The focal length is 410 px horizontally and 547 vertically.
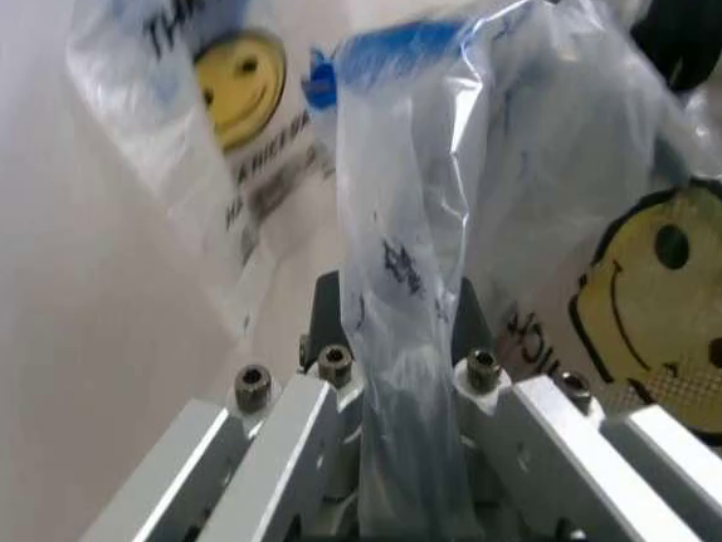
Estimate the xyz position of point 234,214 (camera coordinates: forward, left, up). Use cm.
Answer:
(45.1, 14.0, 4.7)

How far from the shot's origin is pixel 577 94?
152 mm

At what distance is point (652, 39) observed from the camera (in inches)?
8.90

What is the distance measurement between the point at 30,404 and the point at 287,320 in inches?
11.94

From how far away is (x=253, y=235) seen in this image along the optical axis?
19.38 inches

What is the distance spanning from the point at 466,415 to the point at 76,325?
467 millimetres

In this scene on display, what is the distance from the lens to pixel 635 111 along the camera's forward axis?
0.160 metres

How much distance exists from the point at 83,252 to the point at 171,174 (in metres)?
0.121

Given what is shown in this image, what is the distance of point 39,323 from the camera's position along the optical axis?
0.406 metres

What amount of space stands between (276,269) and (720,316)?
1.542 feet

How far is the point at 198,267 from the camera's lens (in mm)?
413

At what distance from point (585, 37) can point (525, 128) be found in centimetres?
3.0

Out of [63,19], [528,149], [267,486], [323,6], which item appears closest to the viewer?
[267,486]

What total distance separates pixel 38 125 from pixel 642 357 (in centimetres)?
47.1

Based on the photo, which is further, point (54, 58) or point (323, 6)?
point (323, 6)

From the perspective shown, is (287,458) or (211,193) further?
(211,193)

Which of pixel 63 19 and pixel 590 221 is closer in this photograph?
pixel 590 221

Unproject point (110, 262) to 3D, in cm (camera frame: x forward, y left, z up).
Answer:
(43.0, 26.7, 0.7)

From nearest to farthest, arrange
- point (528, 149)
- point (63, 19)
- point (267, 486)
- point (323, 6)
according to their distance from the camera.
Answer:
point (267, 486) < point (528, 149) < point (63, 19) < point (323, 6)

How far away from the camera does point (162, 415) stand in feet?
1.708

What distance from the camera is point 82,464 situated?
1.557ft

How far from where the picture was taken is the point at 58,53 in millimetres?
354

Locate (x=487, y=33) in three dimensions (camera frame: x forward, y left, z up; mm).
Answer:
(114, -35, 50)
